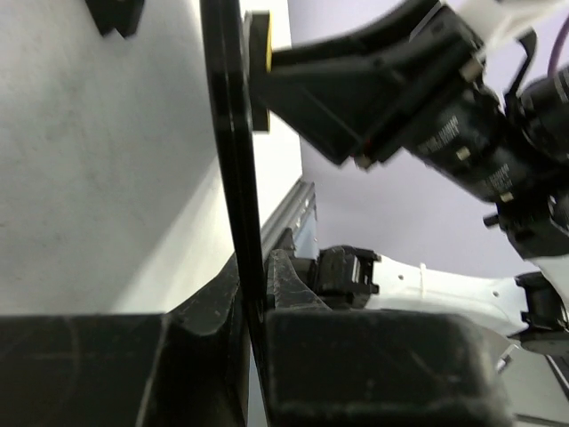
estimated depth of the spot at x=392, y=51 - 0.19 meters.
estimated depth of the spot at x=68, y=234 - 0.20 meters.
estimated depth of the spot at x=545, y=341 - 0.42 meters.
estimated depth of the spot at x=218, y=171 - 0.37 meters.
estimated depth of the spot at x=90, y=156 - 0.21 meters.
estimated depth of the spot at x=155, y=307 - 0.28 meters.
